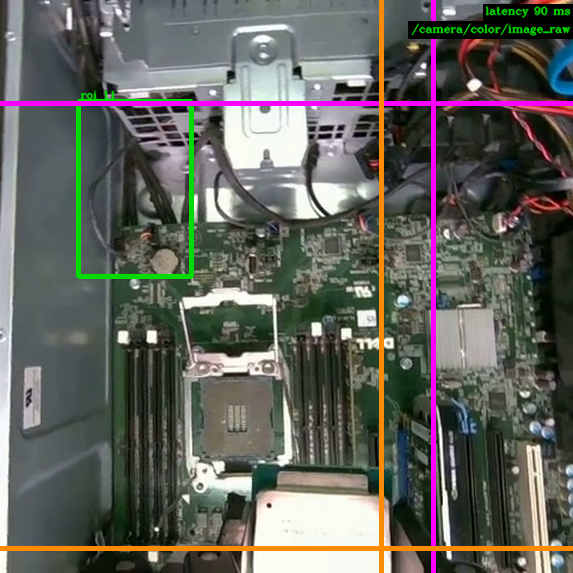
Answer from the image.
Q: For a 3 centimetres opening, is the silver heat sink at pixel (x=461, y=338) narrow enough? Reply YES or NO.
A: NO
